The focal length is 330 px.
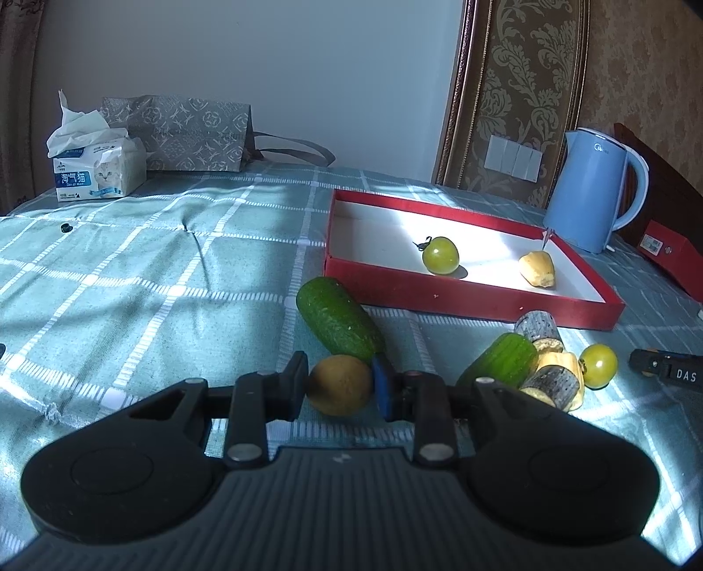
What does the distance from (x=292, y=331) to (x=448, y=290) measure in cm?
11.6

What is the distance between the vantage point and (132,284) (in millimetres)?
218

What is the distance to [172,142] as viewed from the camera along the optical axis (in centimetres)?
46.0

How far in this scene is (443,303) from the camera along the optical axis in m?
0.24

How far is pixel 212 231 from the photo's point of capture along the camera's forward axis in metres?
0.32

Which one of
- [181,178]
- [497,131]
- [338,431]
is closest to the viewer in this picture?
[338,431]

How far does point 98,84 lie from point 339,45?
0.69m

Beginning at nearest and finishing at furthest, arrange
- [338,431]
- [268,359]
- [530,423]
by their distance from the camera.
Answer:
[530,423] < [338,431] < [268,359]

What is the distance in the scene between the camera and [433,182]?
0.75 m

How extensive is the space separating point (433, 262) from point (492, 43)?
27.14 inches

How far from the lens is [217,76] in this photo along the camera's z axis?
656 mm

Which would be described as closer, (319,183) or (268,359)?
(268,359)

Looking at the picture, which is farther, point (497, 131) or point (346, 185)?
point (497, 131)

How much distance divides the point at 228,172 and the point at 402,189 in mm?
313

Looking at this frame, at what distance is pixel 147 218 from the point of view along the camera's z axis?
0.33m

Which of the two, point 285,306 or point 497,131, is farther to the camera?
point 497,131

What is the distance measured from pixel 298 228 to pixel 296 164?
330 millimetres

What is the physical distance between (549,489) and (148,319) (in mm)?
227

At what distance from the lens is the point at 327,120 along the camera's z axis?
723 mm

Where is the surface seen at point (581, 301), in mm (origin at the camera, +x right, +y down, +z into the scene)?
(215, 21, 237)

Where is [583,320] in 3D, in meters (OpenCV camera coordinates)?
(0.232, 0.040, 0.252)

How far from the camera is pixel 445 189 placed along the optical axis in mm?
658

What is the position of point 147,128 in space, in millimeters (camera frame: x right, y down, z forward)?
(-328, -254, 438)
